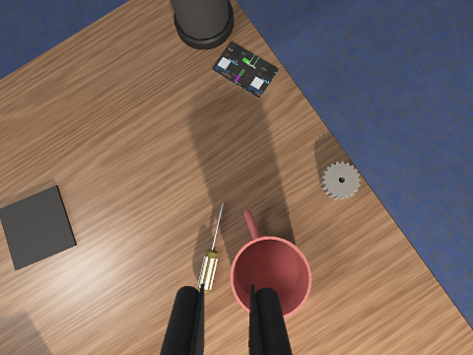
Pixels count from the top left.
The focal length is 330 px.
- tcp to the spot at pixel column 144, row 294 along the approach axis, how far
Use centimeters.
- 31.6 cm.
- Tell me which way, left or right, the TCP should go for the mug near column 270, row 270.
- Right.
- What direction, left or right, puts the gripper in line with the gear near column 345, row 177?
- Right.
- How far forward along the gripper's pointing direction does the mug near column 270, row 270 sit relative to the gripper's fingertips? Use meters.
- 0.316 m.
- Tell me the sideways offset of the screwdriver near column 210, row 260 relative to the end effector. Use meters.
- Left by 0.025 m.
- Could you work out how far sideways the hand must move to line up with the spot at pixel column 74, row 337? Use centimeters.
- Left by 21.2 cm.
